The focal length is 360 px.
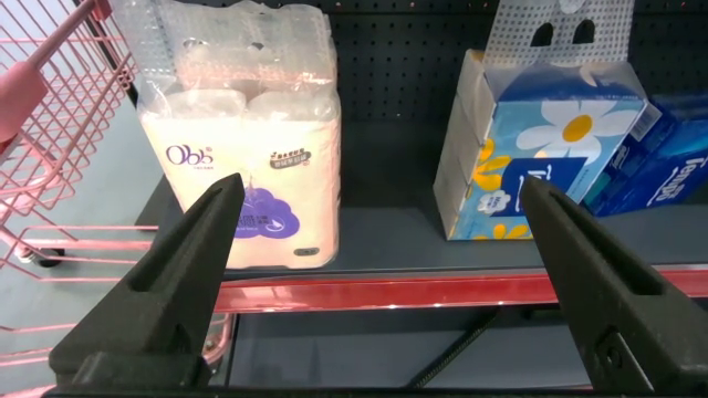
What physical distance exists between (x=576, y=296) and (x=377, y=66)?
467mm

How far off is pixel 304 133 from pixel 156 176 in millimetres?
1098

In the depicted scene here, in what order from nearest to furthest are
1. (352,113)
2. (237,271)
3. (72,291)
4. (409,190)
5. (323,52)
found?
(323,52), (237,271), (409,190), (352,113), (72,291)

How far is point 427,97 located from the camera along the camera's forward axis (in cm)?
54.3

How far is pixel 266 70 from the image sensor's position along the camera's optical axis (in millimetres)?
275

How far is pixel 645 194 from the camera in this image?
0.423 meters

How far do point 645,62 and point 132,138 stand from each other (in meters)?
1.426

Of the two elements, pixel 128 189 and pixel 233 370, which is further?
pixel 128 189

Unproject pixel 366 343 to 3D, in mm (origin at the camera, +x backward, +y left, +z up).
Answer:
(-793, -31, -319)

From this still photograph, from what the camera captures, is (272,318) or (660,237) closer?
(660,237)

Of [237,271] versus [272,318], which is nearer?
[237,271]

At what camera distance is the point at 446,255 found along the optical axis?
0.406 metres

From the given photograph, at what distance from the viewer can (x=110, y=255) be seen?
97.0 cm

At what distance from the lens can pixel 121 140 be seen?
127.3 cm

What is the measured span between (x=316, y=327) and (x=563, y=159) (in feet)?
2.101

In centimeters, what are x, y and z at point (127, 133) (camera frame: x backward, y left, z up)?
(-130.2, 81.1, 23.4)

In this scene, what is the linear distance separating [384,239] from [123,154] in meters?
1.178

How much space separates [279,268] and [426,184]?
0.219m

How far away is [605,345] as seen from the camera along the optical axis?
8.0 centimetres

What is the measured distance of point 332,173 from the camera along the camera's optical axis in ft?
1.027

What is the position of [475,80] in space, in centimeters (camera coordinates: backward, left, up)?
(-32.0, -10.8, 10.4)

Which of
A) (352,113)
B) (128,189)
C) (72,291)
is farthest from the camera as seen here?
(128,189)

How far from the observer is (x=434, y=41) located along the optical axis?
48.6 centimetres
